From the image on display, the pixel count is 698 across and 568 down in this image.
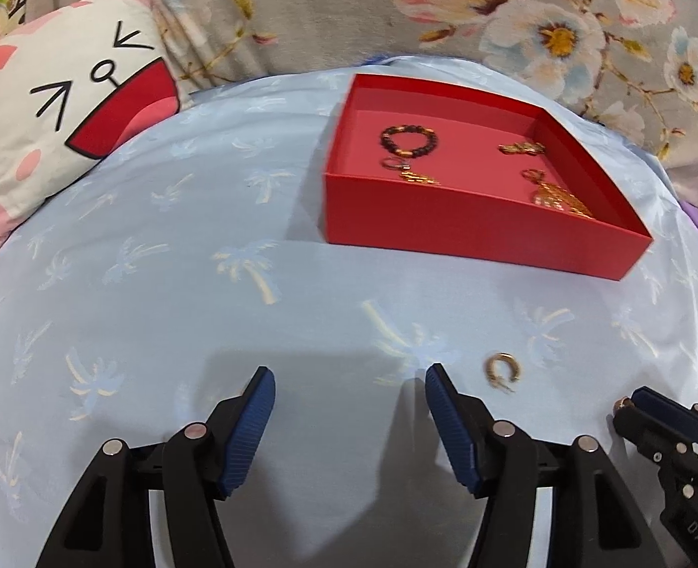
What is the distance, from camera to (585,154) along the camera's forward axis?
21.6 cm

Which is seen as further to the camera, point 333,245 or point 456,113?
point 456,113

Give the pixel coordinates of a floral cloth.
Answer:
(547, 31)

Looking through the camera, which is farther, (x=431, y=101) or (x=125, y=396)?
(x=431, y=101)

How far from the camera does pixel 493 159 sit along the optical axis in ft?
0.88

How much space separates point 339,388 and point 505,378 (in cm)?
7.9

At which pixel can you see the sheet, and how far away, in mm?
(199,275), 163 mm

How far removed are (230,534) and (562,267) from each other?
239mm

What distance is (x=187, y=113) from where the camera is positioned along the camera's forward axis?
0.973 feet

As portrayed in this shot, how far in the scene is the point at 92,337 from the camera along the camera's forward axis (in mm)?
129

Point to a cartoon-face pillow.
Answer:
(75, 111)

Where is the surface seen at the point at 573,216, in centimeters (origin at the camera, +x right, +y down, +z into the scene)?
(13.2, -4.0, 14.1)

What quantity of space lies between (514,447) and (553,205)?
22.1 cm

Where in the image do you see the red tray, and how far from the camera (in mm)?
(473, 228), 161 mm

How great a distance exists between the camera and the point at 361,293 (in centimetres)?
15.9

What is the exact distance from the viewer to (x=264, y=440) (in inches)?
4.22

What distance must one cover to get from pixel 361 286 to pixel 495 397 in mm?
89

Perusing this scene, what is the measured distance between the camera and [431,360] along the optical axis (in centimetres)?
13.4

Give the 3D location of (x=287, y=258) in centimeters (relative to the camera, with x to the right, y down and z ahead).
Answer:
(-3.6, -1.5, 17.4)

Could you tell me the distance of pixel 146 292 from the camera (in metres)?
0.15

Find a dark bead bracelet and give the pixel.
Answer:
(409,141)

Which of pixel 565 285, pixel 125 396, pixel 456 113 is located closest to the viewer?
pixel 125 396
